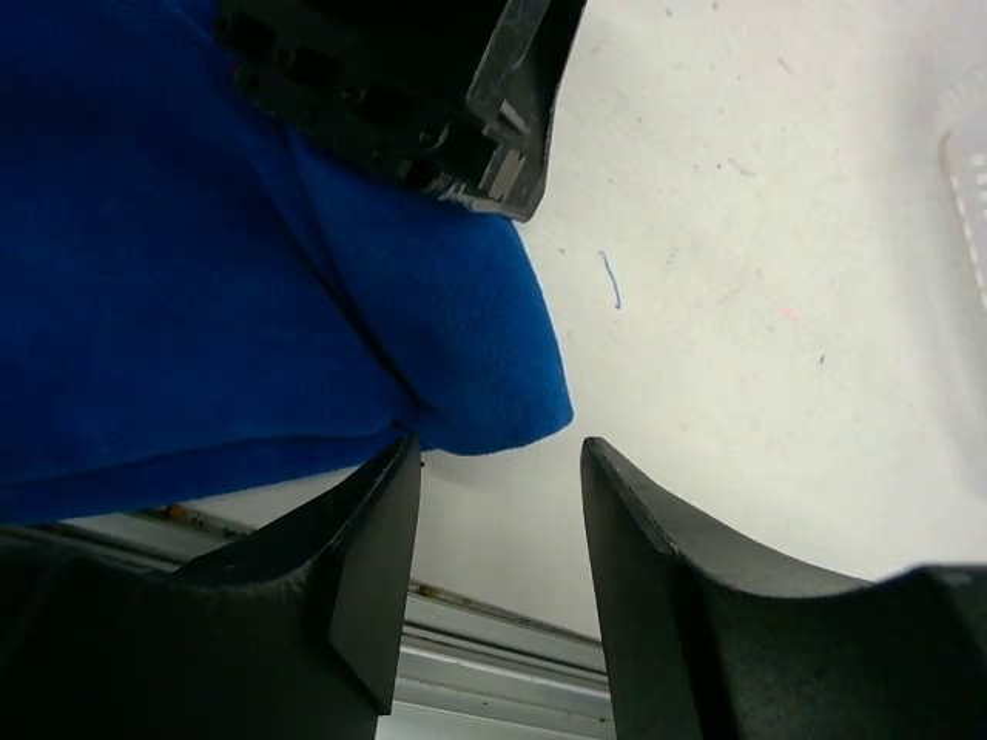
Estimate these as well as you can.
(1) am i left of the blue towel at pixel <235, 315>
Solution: no
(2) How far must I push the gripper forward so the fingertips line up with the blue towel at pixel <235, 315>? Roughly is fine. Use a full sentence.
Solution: The approach depth from the fingertips to the blue towel at pixel <235, 315> is about 4 centimetres.
